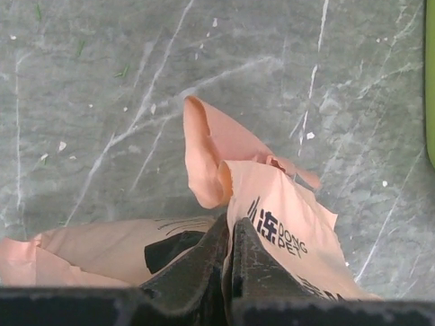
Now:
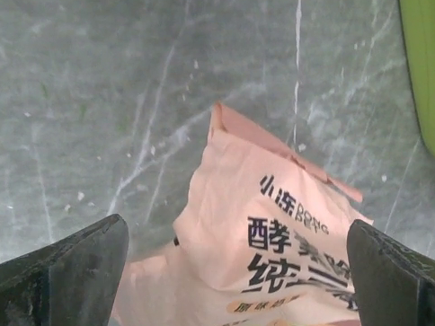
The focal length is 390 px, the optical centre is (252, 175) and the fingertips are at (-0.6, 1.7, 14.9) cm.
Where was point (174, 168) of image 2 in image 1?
[174, 133]
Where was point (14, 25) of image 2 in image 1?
out of view
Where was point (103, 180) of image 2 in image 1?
[92, 132]
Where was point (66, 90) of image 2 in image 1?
[65, 19]
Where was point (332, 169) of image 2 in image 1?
[336, 165]
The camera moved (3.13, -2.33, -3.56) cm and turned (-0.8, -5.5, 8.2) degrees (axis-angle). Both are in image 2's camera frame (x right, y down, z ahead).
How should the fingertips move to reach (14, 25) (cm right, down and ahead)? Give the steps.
Same point in image 1: out of view, so can't triangulate
Estimated depth ≈ 27.8 cm
Right of the camera ≈ -17.2 cm
Down from the camera ≈ -10.9 cm
From the fingertips = (right, down, depth) − fingertips = (-17.2, -10.9, 27.8) − (-0.6, 1.7, 14.9) = (-16.6, -12.6, 12.9) cm
If I closed now, would that point be between the fingertips? no
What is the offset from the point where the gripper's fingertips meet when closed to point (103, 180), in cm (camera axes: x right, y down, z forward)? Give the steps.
Same point in image 1: (92, 132)
Lens distortion: small
Without the rotation = (92, 132) rotated by (0.8, 5.5, -8.2) degrees = (129, 148)
Disparity in y = 148 − 180 = -32 px
Pixels from centre = 148 − 175 = -27 px
Depth = (focal length × move down − pixels from centre × move ahead) / disparity = (390 × (-2.33) − (-27) × (-3.56)) / (-32) = (-908.7 − 96.12) / (-32) = -1004.82 / (-32) = 31.4 cm
Right of the camera = (x − centre x) × depth / focal length = (103 − 252) × 31.4 / 390 = -12.0 cm
Down from the camera = (y − centre y) × depth / focal length = (180 − 175) × 31.4 / 390 = 0.4 cm
From the fingertips = (right, down, depth) − fingertips = (-12.0, 0.4, 31.4) − (-0.6, 1.7, 14.9) = (-11.4, -1.3, 16.5) cm
If I closed now, would that point be between the fingertips? no
